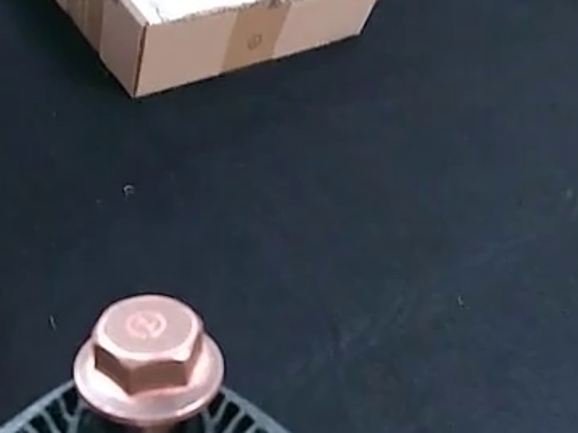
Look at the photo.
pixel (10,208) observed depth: 39 centimeters
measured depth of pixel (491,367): 40 centimeters
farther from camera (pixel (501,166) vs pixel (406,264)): pixel (501,166)
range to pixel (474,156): 51 centimeters
